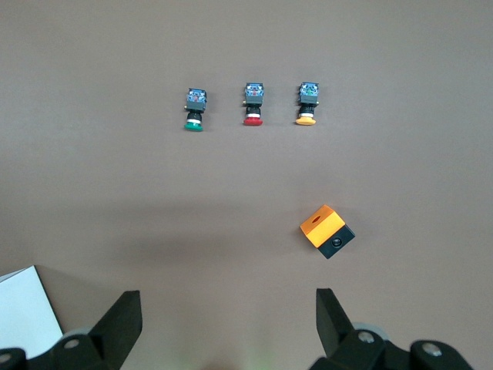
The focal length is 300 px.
Work out how far the gripper fingertips are from the block at [327, 231]. Roughly is fine.
Answer: 43 cm
